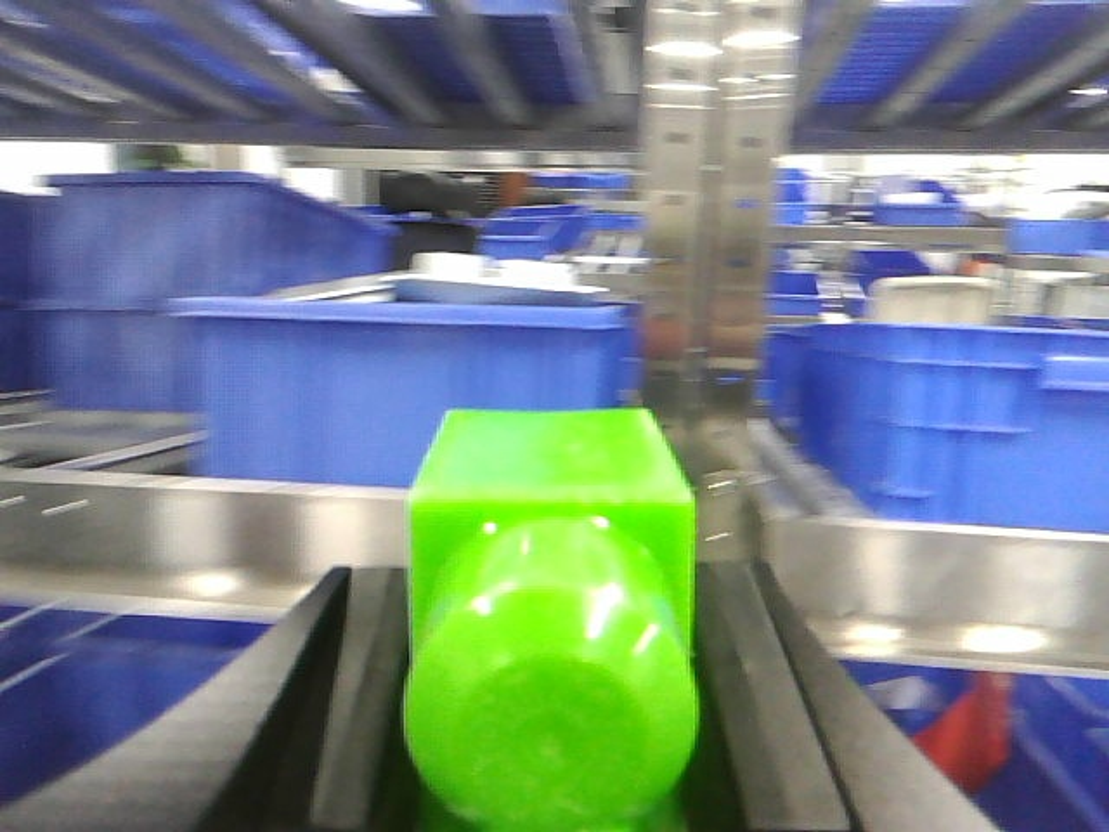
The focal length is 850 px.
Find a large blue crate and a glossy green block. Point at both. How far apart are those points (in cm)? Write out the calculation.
Large blue crate: at (321, 390), depth ≈ 71.1 cm
Glossy green block: at (551, 697), depth ≈ 8.2 cm
Difference across the image ≈ 18.2 cm
Depth difference = 71.1 - 8.2 = 62.9 cm
Distance = √(difference across the image² + depth difference²) = √(18.2² + 62.9²) = 65.5 cm
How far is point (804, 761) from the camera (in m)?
0.077
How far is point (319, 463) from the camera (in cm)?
71.2
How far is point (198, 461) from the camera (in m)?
0.724
